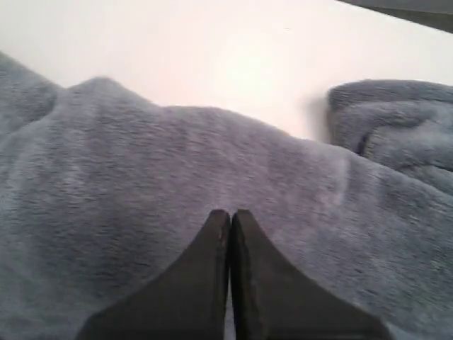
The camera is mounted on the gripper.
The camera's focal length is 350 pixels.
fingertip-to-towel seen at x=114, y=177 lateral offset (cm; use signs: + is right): -6
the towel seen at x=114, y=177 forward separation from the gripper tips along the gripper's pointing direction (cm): 7
